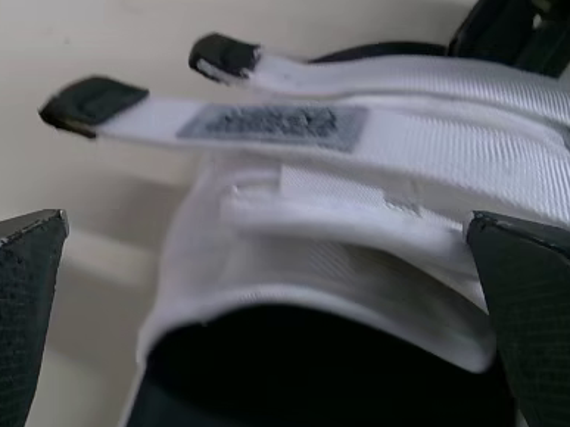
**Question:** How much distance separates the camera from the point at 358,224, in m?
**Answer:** It's roughly 0.108 m from the lens.

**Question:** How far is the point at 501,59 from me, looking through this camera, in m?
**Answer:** About 0.189 m.

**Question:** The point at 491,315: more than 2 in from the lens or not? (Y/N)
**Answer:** Y.

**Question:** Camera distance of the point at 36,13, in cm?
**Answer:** About 22.9 cm from the camera.

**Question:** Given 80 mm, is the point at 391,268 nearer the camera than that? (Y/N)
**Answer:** N.

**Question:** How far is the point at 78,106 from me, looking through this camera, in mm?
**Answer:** 133 mm from the camera.

